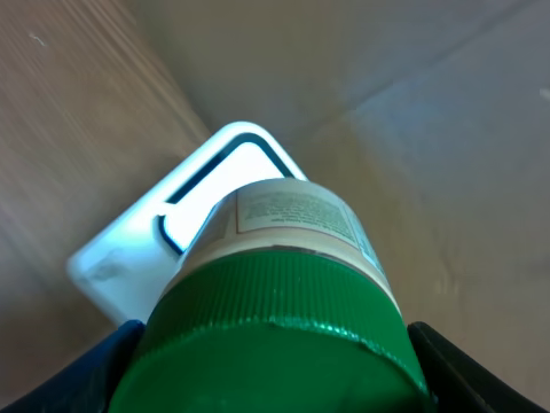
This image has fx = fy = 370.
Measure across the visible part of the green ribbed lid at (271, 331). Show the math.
Actual size: about 5.3 cm
Opposite edges: (147, 331), (406, 331)
Size in the image = 406 - 147 = 259 px
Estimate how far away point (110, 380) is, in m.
0.07
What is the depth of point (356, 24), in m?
0.22
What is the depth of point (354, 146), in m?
0.25
